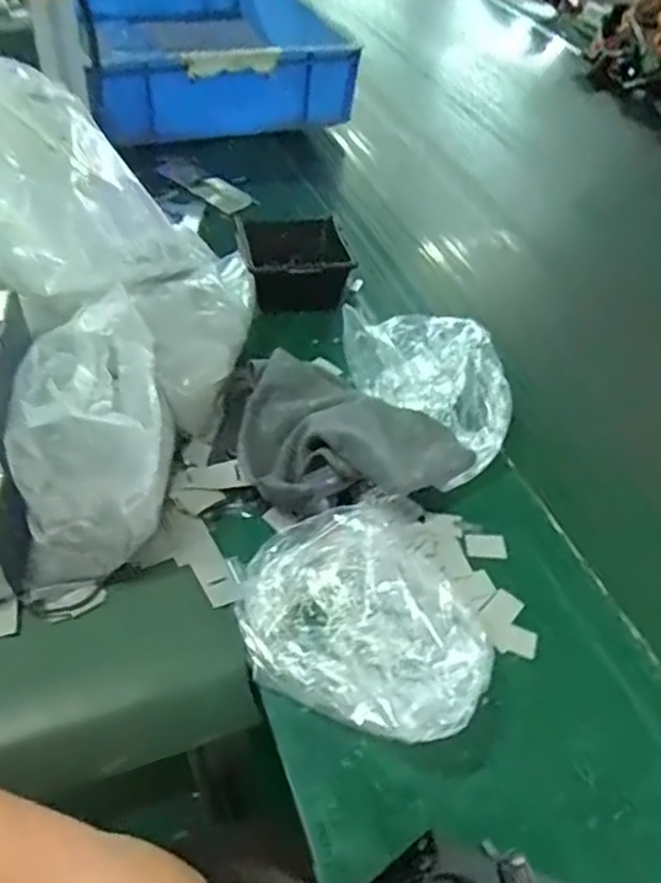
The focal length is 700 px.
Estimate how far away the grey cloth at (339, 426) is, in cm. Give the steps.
Edges: (238, 367), (465, 472)
Actual size: about 21.6 cm
Size in the image = sqrt((465 - 238)^2 + (472 - 367)^2) = 250 px
Distance = focal length * actual size / size in the image = 700 * 21.6 / 250 = 60.5 cm
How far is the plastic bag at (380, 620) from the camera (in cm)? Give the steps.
Edges: (240, 629), (485, 631)
Actual size: about 17.5 cm
Size in the image = sqrt((485 - 240)^2 + (631 - 629)^2) = 245 px
Distance = focal length * actual size / size in the image = 700 * 17.5 / 245 = 50.0 cm
